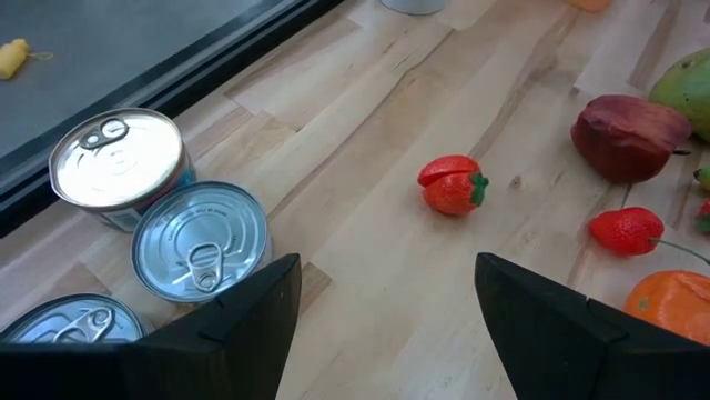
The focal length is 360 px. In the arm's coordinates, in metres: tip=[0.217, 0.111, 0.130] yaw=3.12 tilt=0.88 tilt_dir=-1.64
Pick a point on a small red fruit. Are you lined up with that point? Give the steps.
Small red fruit: pixel (625, 228)
Where the gripper would land, going straight down: (364, 346)
Offset right in the picture ≈ 0.189 m
Offset up in the picture ≈ 0.076 m
Picture right, in the arm's axes = (cos(yaw), sin(yaw)) = (cos(3.12), sin(3.12)) = (-1.000, 0.022)
Picture up, in the arm's axes = (-sin(yaw), cos(yaw)) = (-0.022, -1.000)
Move = offset right × picture right + offset up × picture up = 0.189 × (-1.000, 0.022) + 0.076 × (-0.022, -1.000) = (-0.191, -0.072) m
Target = tip + move = (0.217, 0.111) + (-0.191, -0.072) = (0.026, 0.039) m
Distance to move = √((-0.191)² + (-0.072)²) = 0.204 m
Lined up (within 0.02 m)? 0.204 ≥ 0.02, so no
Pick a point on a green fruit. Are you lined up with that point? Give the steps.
Green fruit: pixel (681, 88)
Where the gripper would land, going straight down: (364, 346)
Offset right in the picture ≈ 0.288 m
Offset up in the picture ≈ 0.213 m
Picture right, in the arm's axes = (cos(yaw), sin(yaw)) = (cos(3.12), sin(3.12)) = (-1.000, 0.022)
Picture up, in the arm's axes = (-sin(yaw), cos(yaw)) = (-0.022, -1.000)
Move = offset right × picture right + offset up × picture up = 0.288 × (-1.000, 0.022) + 0.213 × (-0.022, -1.000) = (-0.293, -0.207) m
Target = tip + move = (0.217, 0.111) + (-0.293, -0.207) = (-0.076, -0.096) m
Distance to move = √((-0.293)² + (-0.207)²) = 0.359 m
Lined up (within 0.02 m)? 0.359 ≥ 0.02, so no
